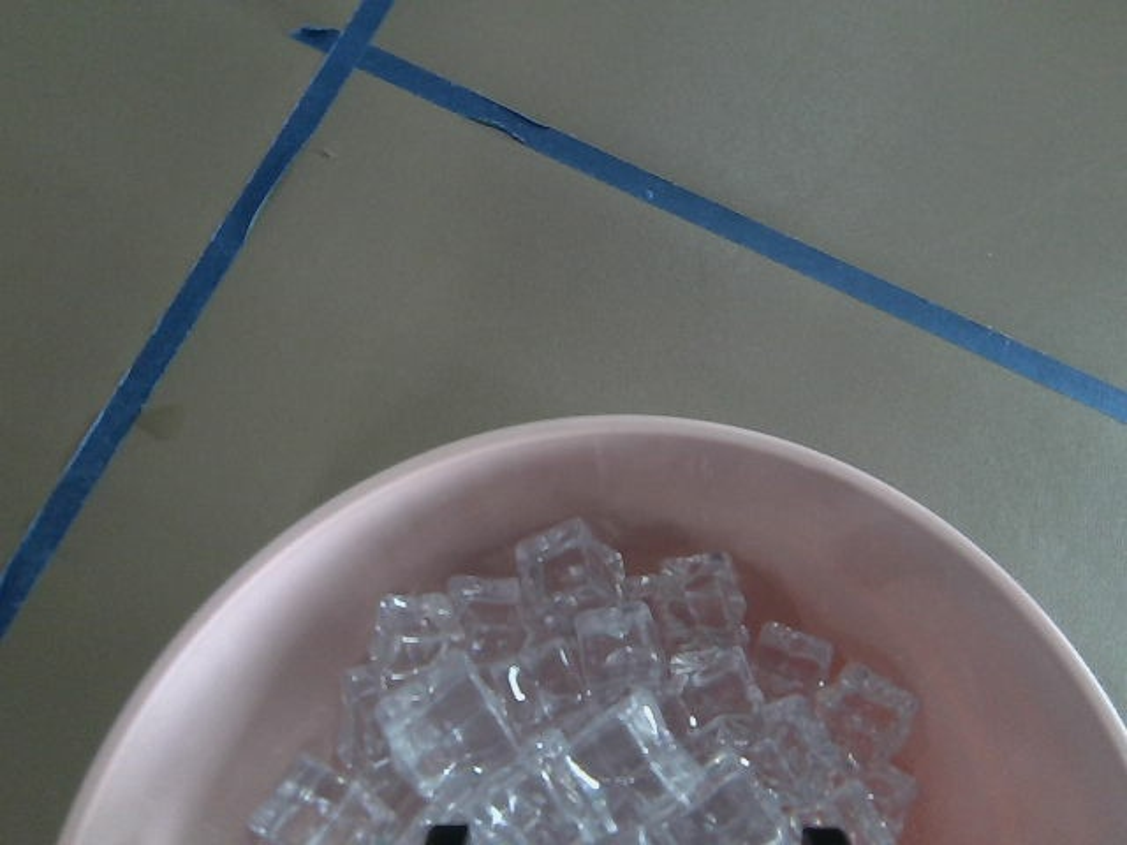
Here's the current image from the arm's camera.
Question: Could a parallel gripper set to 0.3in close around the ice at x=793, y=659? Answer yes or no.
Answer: No.

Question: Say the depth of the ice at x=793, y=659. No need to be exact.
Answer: The depth is 8in.

